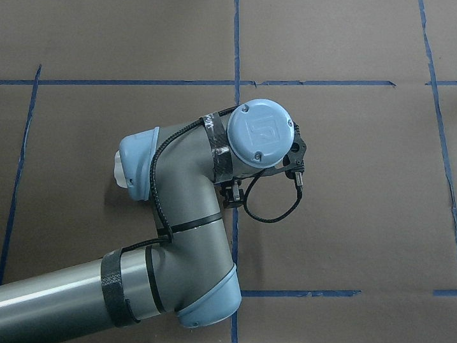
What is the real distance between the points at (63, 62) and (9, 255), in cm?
38.5
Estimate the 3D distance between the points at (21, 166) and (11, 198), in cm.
6.0
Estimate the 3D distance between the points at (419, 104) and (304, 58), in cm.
24.7
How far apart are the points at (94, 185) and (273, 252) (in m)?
0.35
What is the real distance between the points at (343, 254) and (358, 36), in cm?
44.9
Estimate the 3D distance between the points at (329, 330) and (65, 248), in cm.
47.5
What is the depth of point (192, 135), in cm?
49.3
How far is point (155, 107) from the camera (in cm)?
88.3
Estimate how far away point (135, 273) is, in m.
0.47
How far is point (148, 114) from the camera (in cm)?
87.3
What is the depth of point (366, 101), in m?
0.89
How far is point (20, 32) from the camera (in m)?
0.93
